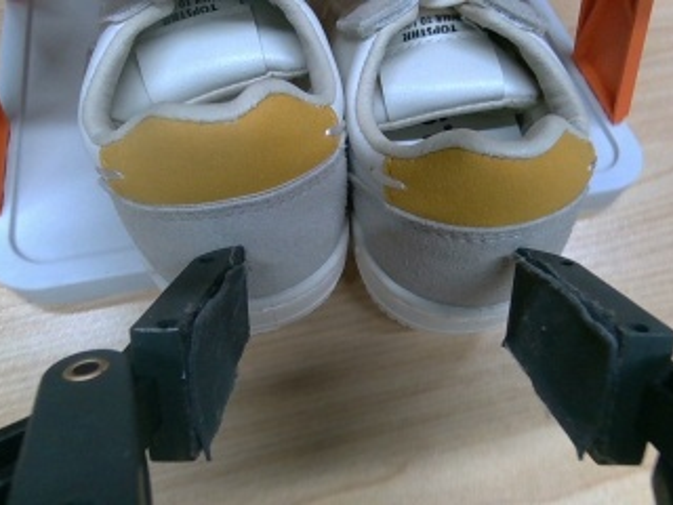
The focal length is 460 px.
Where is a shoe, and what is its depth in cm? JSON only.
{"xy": [211, 158], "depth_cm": 7.7}
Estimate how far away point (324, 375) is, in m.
0.146
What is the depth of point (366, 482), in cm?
13.3
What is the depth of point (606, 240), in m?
0.175
